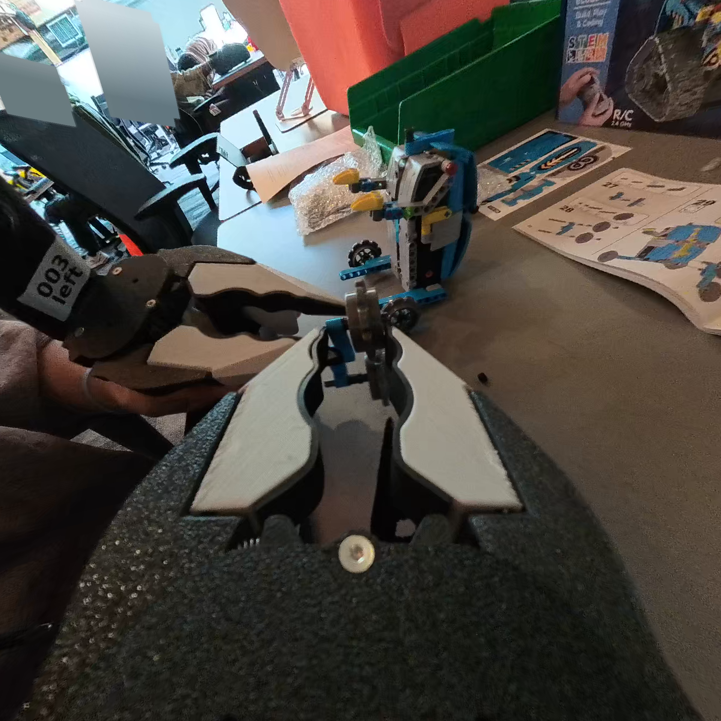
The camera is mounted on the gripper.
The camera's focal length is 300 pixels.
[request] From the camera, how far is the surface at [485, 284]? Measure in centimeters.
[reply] About 29.1 cm.
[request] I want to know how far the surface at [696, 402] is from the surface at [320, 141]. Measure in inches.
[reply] I get 29.7 in.
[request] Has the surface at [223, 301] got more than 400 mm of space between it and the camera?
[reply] No
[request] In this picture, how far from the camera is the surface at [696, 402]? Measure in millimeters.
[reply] Depth: 181 mm.
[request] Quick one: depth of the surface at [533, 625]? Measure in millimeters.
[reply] Maybe 43 mm.
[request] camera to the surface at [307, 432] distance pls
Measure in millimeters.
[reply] Somewhere near 79 mm.
